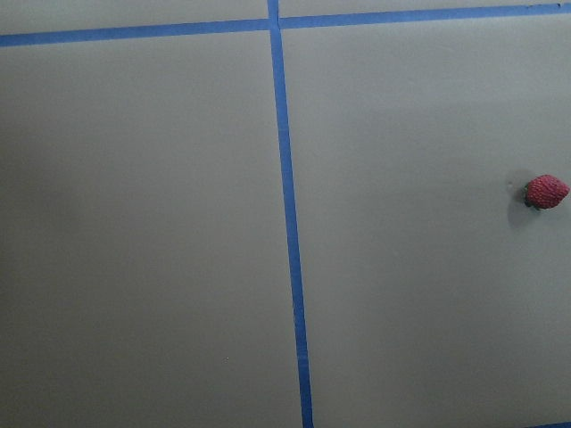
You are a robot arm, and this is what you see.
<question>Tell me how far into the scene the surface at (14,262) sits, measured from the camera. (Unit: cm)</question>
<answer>35.6 cm, roughly.</answer>
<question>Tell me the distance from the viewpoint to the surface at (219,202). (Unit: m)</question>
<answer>It's roughly 0.365 m from the lens.</answer>
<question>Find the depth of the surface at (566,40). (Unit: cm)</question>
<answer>Around 38.1 cm.</answer>
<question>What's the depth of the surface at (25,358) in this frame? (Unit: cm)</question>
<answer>Looks like 35.9 cm.</answer>
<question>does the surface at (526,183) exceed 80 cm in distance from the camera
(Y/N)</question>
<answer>N</answer>
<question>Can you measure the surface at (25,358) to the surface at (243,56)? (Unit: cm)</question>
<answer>32.5 cm</answer>
